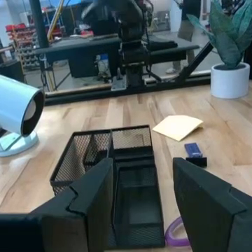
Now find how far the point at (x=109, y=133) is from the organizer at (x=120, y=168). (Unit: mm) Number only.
59
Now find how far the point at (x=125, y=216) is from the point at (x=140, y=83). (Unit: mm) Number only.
436
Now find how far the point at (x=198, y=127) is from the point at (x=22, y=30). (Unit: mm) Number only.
3401
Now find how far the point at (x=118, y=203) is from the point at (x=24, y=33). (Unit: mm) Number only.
3465
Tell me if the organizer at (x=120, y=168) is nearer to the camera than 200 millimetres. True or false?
False.
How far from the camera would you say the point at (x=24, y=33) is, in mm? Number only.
3136
